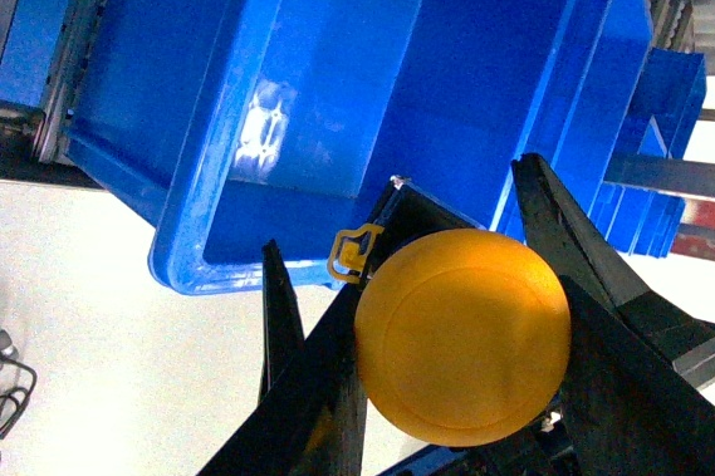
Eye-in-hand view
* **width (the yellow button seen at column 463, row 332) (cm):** 3.5
